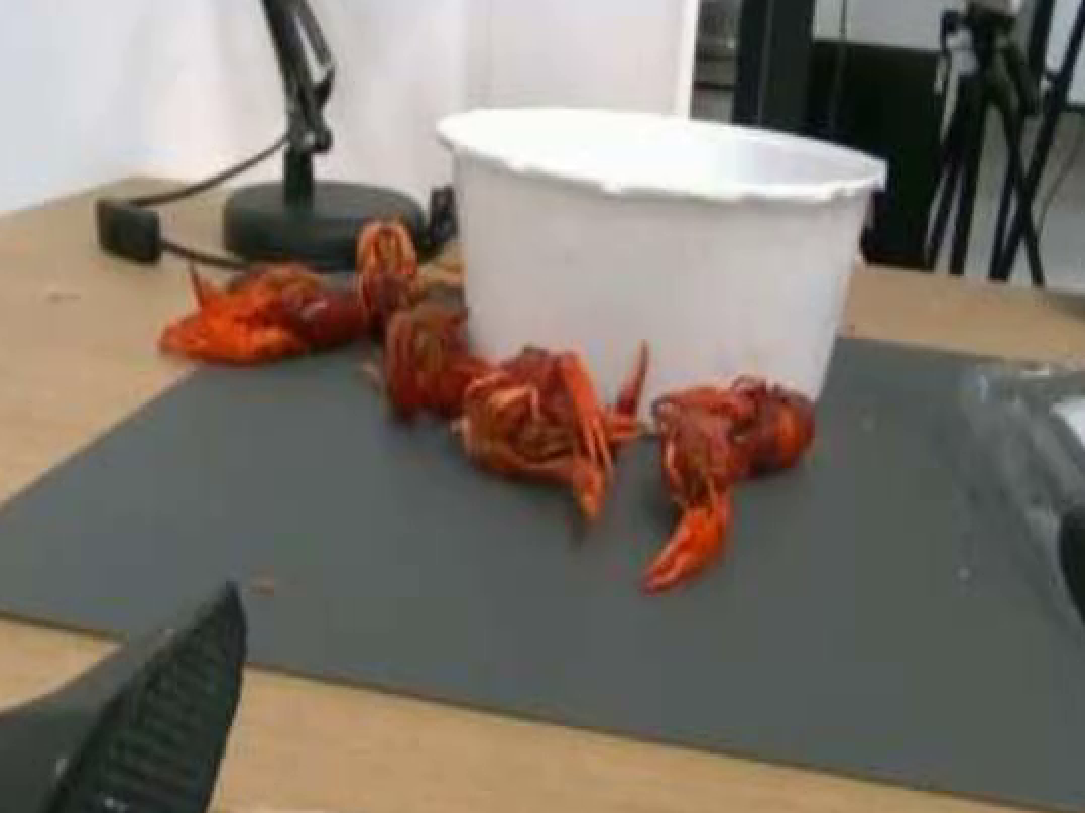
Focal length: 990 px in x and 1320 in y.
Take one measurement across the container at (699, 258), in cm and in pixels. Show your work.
Physical span ≈ 18.1 cm
Edge pixels: (462, 246), (851, 266)
Span in the image = √((851 - 462)² + (266 - 246)²) = 390 px
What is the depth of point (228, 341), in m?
0.488
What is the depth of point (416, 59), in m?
0.834
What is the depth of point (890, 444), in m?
0.474
